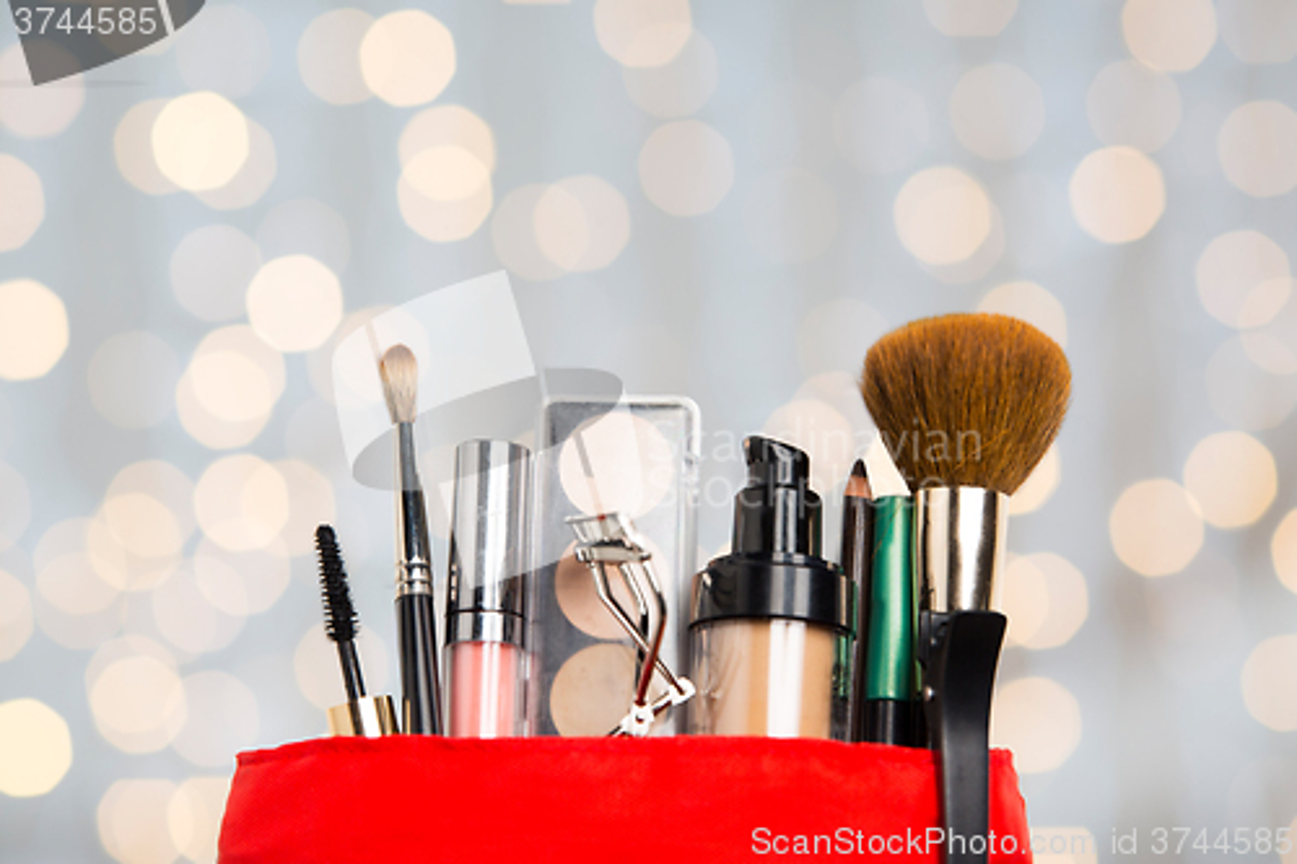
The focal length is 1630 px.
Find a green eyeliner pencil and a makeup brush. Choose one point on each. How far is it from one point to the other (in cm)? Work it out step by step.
Green eyeliner pencil: pixel (891, 629), depth ≈ 34.6 cm
Makeup brush: pixel (411, 553), depth ≈ 35.9 cm
Gap across the image ≈ 10.5 cm
Depth gap = 35.9 - 34.6 = 1.3 cm
Distance = √(gap across the image² + depth gap²) = √(10.5² + 1.3²) = 10.6 cm
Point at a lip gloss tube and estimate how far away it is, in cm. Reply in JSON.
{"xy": [488, 590], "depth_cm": 35.8}
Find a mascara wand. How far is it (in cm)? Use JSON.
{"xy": [343, 639], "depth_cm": 35.5}
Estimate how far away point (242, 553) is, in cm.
47.9
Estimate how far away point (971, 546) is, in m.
0.352
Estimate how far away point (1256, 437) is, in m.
0.475
